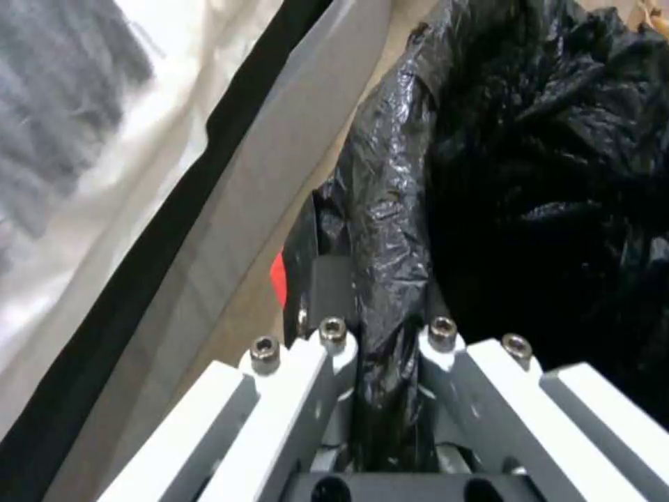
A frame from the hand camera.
Is it the surface at [323, 379] or the surface at [495, 147] that's closer to the camera?
Answer: The surface at [323, 379]
What depth does the camera see the surface at [375, 190] at? Roughly is fine.
Answer: 113 millimeters
Is the surface at [254, 160] or is the surface at [31, 305] the farther one from the camera?
Answer: The surface at [254, 160]
Give an estimate of the distance between the surface at [31, 305] and the surface at [495, 147]. Roughly is fine.
Answer: 308 millimeters
depth of the surface at [82, 153] relative to the surface at [627, 37], how much more
Roughly is fine.
Answer: 83 millimeters
